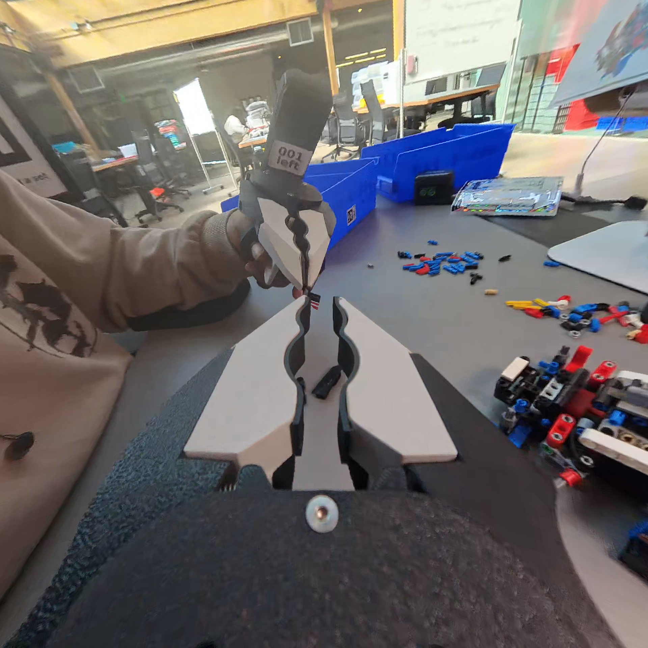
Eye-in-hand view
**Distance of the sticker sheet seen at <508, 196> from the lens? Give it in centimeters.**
Roughly 48 centimetres from the viewpoint.

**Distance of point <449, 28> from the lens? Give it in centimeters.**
Roughly 220 centimetres from the viewpoint.

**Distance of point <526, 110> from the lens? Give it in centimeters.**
Roughly 427 centimetres from the viewpoint.

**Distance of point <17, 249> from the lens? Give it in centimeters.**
Roughly 29 centimetres from the viewpoint.

